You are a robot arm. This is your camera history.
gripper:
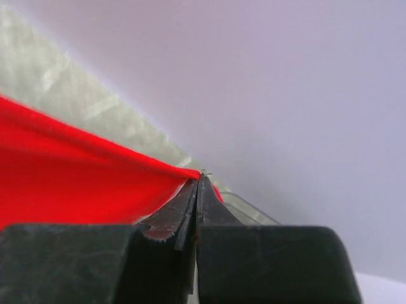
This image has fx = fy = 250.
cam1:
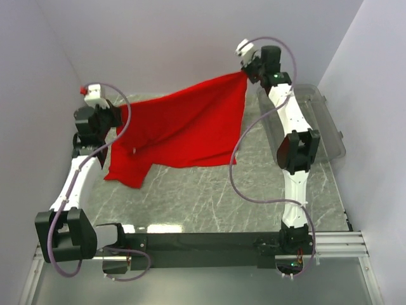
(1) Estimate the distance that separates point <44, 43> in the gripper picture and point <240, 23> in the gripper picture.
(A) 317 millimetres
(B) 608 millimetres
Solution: (A)
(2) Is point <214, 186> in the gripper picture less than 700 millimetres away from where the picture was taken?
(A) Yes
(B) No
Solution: (A)
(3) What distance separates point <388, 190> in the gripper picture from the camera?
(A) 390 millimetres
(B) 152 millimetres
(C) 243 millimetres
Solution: (C)
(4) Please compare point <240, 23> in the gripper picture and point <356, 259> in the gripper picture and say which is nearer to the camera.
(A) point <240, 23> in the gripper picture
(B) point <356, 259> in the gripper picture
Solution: (A)
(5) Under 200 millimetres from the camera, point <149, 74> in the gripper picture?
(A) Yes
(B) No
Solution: (B)
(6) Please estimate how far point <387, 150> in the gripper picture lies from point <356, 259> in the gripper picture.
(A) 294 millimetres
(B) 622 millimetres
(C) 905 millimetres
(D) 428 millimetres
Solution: (A)
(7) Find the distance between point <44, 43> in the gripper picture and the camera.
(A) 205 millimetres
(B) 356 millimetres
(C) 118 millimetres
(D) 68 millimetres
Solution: (B)
